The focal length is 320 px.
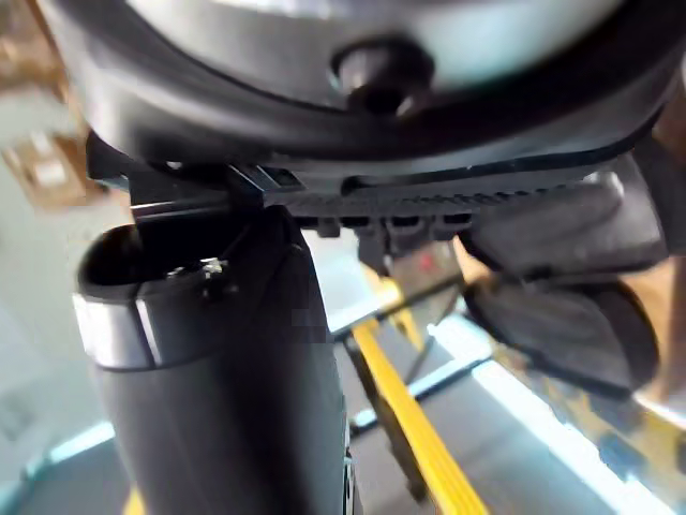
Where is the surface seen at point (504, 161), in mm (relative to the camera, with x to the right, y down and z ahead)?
(30, -20, 63)

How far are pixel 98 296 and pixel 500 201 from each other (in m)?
0.086

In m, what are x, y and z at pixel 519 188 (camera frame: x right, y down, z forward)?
(0.037, -0.016, 0.071)

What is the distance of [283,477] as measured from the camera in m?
0.065

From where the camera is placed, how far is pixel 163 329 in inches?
1.97

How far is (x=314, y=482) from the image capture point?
7.4 centimetres

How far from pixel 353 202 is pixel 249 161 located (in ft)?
0.093

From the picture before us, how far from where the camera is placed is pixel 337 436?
0.294 ft

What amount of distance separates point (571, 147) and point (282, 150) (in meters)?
0.051

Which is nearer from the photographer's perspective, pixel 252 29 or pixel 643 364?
pixel 252 29

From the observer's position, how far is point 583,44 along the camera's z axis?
4.5 cm

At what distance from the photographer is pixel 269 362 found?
61mm

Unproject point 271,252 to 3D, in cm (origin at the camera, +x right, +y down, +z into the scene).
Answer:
(-1.6, -0.2, 6.7)

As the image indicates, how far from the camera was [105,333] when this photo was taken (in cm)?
5.1

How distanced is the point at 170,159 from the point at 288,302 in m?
0.034

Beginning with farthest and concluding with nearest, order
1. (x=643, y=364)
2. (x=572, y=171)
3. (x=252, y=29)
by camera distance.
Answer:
(x=643, y=364)
(x=572, y=171)
(x=252, y=29)

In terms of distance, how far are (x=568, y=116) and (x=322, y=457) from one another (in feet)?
0.281

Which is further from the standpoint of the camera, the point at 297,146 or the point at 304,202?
the point at 304,202

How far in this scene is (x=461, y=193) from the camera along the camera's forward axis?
75 mm

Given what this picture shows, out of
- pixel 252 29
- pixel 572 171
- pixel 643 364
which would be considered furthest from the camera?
pixel 643 364

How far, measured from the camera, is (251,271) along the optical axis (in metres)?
0.060

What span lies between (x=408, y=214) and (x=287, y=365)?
0.050 metres
